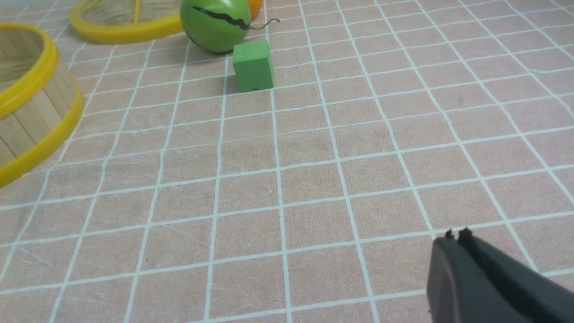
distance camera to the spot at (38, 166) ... 37 cm
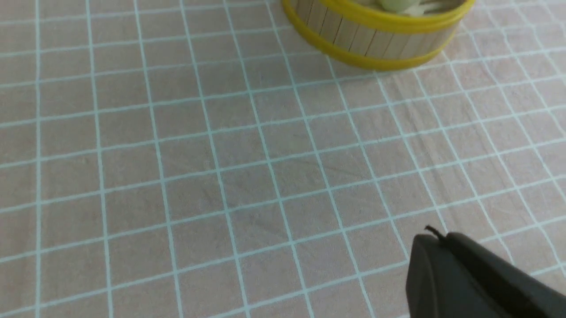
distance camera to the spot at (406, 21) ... 40 cm
